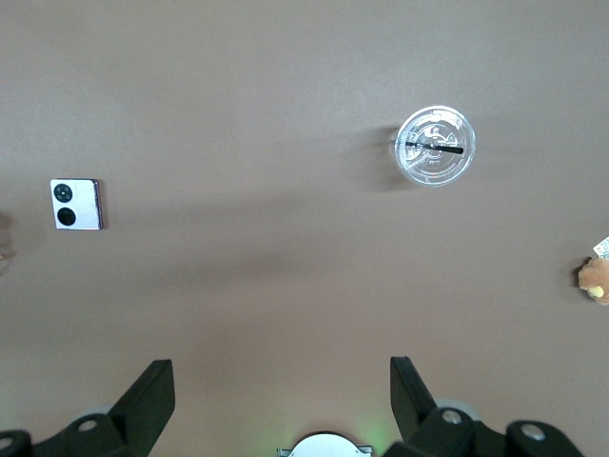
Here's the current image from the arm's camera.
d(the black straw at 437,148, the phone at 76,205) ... 0.572 meters
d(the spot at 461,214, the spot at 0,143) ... 0.774 meters
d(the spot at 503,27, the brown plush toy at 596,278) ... 0.420 meters
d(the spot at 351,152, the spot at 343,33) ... 0.176 meters
